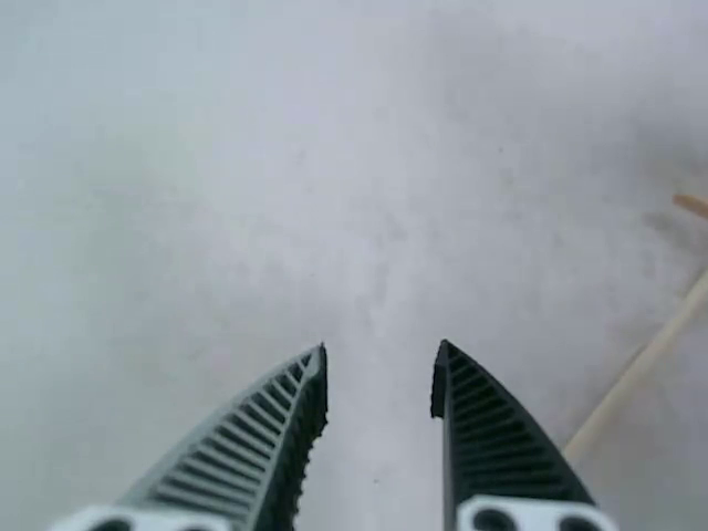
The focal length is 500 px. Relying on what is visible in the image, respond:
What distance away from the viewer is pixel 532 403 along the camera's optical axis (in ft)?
0.559

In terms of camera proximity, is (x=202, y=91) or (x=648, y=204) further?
(x=202, y=91)

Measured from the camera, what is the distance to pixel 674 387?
0.164 m

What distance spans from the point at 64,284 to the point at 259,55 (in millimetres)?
129

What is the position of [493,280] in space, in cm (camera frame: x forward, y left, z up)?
(18.2, -5.1, -0.5)

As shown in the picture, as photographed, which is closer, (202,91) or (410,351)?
(410,351)

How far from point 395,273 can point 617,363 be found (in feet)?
0.267

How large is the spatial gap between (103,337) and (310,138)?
0.117m

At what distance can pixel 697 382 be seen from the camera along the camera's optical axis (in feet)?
0.537

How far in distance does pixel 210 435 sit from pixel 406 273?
108 millimetres

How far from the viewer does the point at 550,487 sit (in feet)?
0.276

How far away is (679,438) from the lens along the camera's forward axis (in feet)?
0.528

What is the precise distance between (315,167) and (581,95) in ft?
0.349

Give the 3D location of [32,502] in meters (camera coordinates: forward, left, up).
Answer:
(0.191, 0.124, -0.091)

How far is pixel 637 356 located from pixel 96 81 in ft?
0.828

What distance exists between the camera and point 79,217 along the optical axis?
21.7 cm

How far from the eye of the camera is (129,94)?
0.228 m

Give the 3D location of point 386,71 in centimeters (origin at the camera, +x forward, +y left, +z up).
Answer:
(20.8, -1.3, 8.1)

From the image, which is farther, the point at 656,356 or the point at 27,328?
the point at 27,328

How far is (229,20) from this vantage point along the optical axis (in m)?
0.228

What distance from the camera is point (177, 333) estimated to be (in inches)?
7.77
